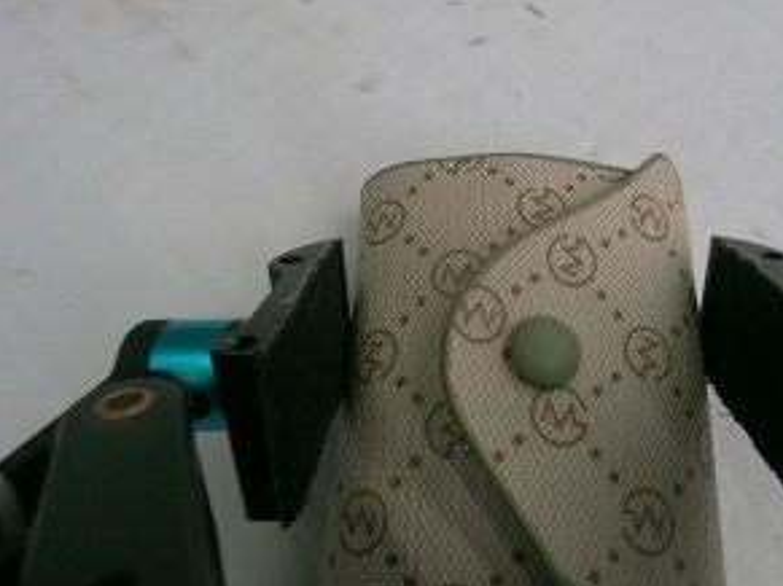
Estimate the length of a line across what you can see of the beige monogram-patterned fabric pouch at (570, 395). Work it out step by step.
True size ≈ 5.4 cm
Opposite edges: (353, 395), (703, 395)
Size in the image = 703 − 353 = 350 px
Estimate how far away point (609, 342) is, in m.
0.086
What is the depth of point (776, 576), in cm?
10.7
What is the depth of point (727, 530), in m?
0.109
